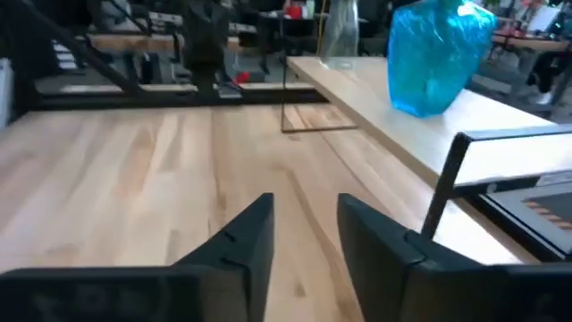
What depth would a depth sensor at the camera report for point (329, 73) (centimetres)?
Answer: 42.5
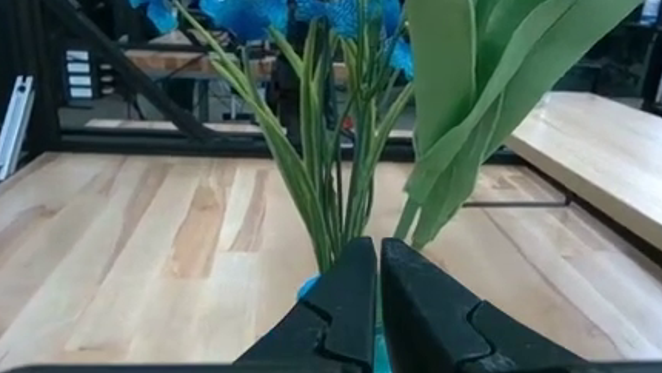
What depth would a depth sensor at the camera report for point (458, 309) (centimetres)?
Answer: 7.1
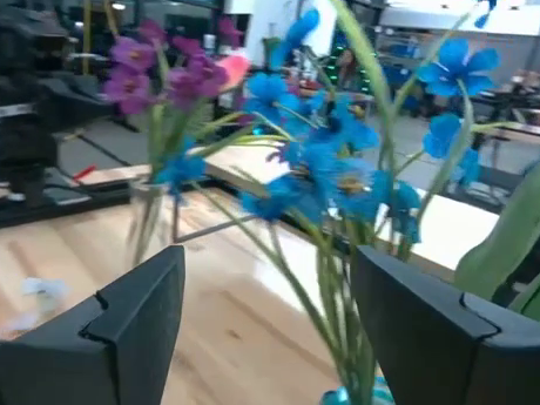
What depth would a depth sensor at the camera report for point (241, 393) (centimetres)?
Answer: 34.8
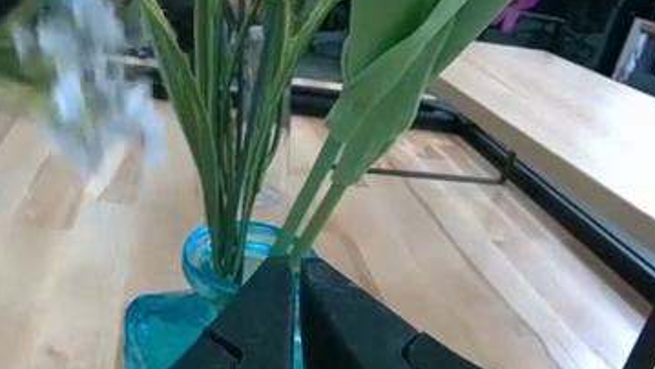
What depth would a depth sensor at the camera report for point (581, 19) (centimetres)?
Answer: 406.0
